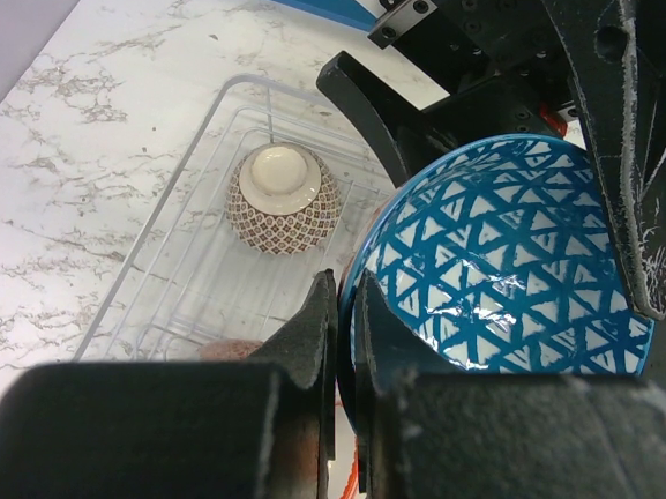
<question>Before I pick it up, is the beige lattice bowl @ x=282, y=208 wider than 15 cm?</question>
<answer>no</answer>
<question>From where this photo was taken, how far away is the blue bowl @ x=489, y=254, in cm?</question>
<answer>The scene depth at the blue bowl @ x=489, y=254 is 18.4 cm.</answer>
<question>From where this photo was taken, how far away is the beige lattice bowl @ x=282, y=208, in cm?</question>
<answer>The beige lattice bowl @ x=282, y=208 is at a depth of 40.3 cm.</answer>
